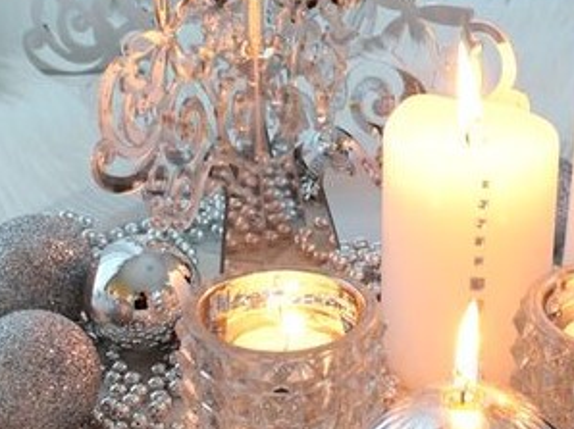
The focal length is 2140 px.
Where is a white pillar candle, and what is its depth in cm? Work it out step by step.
Location: (463, 226)
Edges: (436, 383), (467, 64)
Size in pixels = sqrt((467 - 436)**2 + (383 - 64)**2) = 321 px
Real size ~ 11.9 cm
Distance from the camera = focal length * real size / size in pixels = 2140 * 11.9 / 321 = 79.3 cm
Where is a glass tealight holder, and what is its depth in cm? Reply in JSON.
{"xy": [278, 387], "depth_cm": 72.3}
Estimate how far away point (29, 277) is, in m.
0.844
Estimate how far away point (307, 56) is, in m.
0.923
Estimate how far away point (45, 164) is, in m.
1.032
